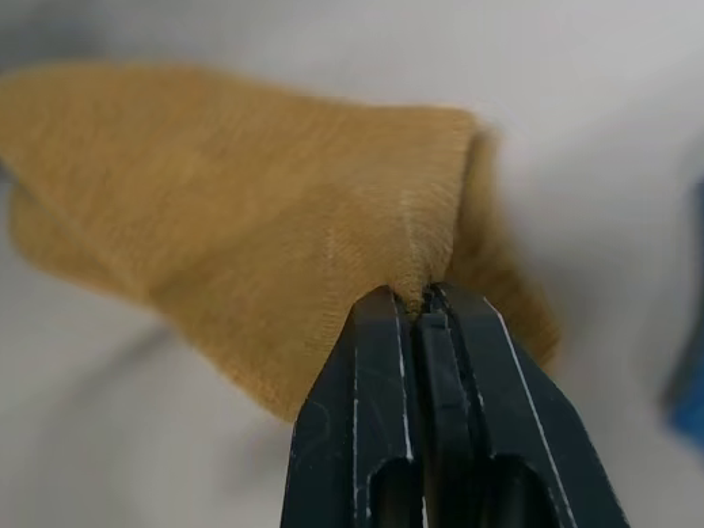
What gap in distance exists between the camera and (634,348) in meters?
0.128

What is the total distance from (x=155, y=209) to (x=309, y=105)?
0.048 metres

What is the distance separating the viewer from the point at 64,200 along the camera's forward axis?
136 millimetres

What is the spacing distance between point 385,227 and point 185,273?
2.11 inches

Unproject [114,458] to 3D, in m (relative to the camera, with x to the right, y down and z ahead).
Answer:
(-0.059, 0.049, 0.135)

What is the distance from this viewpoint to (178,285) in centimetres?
12.9

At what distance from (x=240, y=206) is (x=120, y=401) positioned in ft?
0.194

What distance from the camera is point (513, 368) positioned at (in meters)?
0.067

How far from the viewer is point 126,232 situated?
0.134 metres

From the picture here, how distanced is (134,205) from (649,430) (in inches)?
5.29

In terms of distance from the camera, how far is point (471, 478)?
0.061m

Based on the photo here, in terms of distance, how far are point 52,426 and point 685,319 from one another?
0.166 metres

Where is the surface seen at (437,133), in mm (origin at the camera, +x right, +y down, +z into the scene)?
(22, -34, 137)

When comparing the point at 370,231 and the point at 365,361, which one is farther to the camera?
the point at 370,231

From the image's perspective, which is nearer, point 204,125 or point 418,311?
point 418,311

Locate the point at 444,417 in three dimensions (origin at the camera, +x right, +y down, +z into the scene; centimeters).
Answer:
(1.1, 1.8, 6.3)

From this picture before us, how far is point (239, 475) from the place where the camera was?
122mm

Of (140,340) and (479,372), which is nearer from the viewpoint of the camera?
(479,372)

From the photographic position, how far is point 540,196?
0.479 ft

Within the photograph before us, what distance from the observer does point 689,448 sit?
11.9cm

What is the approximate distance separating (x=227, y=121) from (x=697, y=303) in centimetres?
12.8

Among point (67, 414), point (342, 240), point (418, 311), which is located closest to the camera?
point (418, 311)

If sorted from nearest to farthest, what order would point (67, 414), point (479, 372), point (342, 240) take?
point (479, 372), point (342, 240), point (67, 414)
